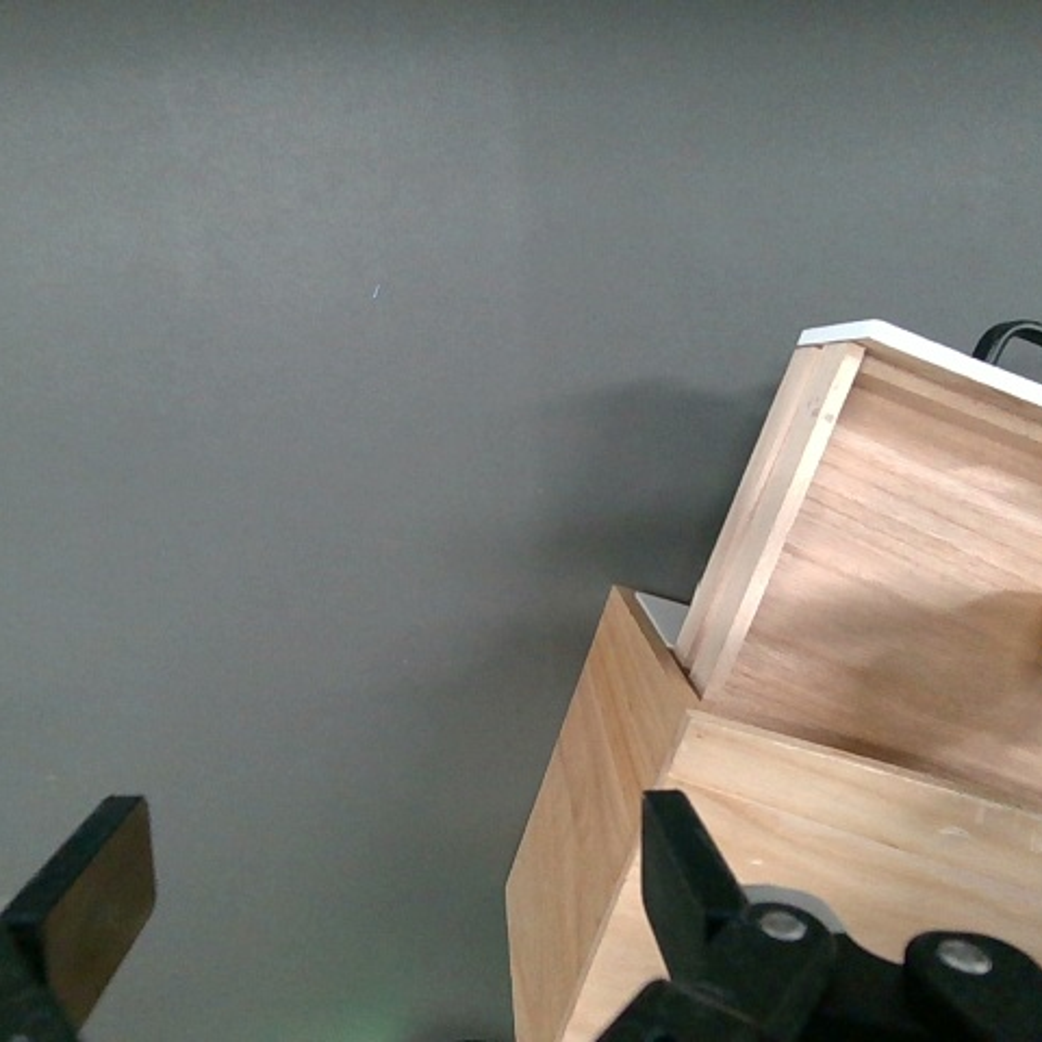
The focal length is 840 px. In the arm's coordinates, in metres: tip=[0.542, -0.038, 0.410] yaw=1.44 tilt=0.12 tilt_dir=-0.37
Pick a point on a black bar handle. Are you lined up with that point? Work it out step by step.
Black bar handle: at (1027, 331)
Where the gripper would land: (456, 493)
Gap right in the image ≈ 0.289 m
Gap up in the image ≈ 0.100 m
Image right, in the arm's axes = (cos(yaw), sin(yaw)) = (cos(1.44), sin(1.44)) = (0.130, 0.991)
Image up, in the arm's axes = (-sin(yaw), cos(yaw)) = (-0.991, 0.130)
Move = gap right × image right + gap up × image up = 0.289 × (0.130, 0.991) + 0.100 × (-0.991, 0.130) = (-0.062, 0.299) m
Goal = tip + move = (0.542, -0.038) + (-0.062, 0.299) = (0.480, 0.261) m
Length of the move = √((-0.062)² + 0.299²) = 0.305 m
Lined up (within 0.02 m)? 0.305 ≥ 0.02, so no
